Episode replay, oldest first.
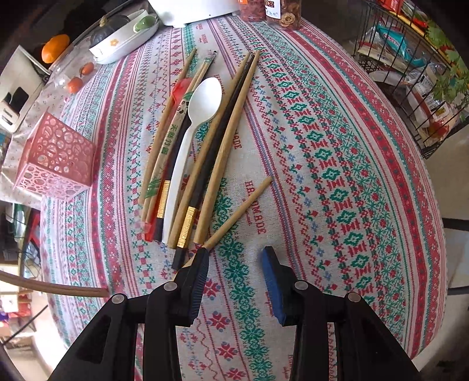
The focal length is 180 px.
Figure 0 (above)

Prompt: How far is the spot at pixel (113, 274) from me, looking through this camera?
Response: 5.6 inches

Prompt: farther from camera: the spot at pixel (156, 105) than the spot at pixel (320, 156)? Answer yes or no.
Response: yes

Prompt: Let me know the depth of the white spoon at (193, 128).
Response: 5.5 inches

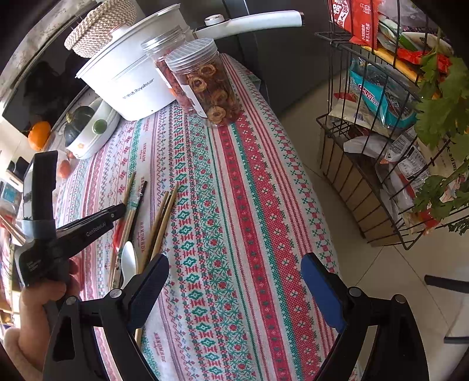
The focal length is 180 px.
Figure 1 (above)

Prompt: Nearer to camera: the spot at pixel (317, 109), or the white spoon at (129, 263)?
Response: the white spoon at (129, 263)

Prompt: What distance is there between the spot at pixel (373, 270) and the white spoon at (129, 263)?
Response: 21.1 inches

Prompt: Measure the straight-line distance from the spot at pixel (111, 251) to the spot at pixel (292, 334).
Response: 10.0 inches

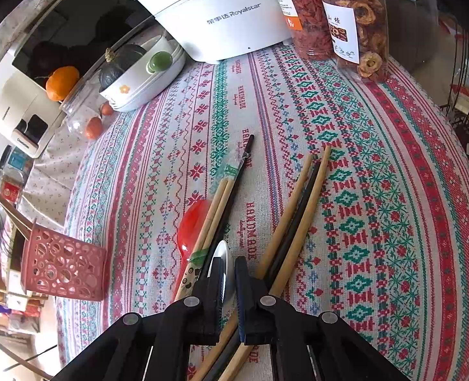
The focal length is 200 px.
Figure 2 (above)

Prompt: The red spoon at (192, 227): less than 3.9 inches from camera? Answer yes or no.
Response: no

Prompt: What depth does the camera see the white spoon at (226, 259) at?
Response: 4.6 inches

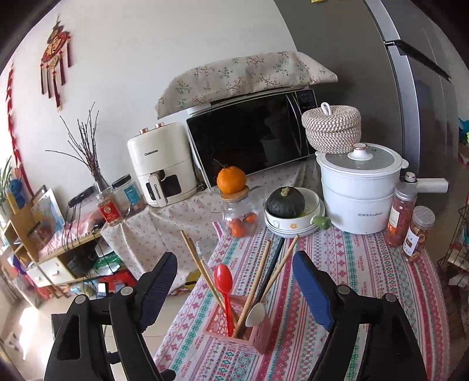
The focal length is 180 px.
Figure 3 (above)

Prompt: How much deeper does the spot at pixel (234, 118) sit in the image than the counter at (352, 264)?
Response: 7.1 inches

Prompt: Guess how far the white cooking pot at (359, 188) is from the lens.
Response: 12.0 inches

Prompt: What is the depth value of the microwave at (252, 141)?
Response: 21.6 inches

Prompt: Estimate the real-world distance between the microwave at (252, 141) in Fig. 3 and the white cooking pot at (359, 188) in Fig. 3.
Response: 14.1 inches

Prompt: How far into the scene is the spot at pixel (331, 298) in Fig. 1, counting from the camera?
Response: 2.7 inches

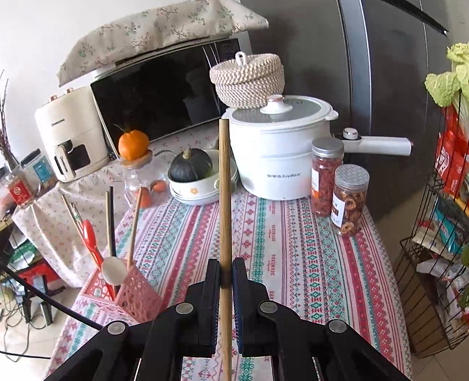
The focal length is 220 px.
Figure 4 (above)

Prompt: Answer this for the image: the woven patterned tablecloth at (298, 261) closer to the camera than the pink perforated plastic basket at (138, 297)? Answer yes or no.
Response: no

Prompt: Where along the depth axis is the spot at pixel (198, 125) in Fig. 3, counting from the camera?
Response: 19.3 inches

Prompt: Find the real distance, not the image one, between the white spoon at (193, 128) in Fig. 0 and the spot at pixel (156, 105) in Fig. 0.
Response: 3.2 inches

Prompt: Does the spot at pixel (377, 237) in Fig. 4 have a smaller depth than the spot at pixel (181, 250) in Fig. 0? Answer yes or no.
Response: no

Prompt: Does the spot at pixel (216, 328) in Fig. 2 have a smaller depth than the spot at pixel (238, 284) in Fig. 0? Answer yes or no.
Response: yes

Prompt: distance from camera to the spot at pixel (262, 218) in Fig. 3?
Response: 21.7 inches

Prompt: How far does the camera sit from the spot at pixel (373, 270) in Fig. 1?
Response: 14.1 inches

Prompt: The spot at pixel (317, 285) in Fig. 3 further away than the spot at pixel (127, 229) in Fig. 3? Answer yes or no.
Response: no

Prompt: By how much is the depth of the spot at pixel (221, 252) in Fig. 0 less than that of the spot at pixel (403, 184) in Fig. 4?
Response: 22.3 inches

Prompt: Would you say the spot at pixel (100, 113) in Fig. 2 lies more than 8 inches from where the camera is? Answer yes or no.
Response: yes

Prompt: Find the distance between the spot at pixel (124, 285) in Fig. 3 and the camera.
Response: 27.8 inches

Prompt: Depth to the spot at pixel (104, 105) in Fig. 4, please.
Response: 19.8 inches

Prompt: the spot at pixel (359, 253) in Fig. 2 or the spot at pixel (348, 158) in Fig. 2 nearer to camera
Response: the spot at pixel (359, 253) in Fig. 2

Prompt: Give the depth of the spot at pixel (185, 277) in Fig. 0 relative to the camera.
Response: 3.3 inches

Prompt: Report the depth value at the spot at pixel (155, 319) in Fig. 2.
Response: 2.5 inches

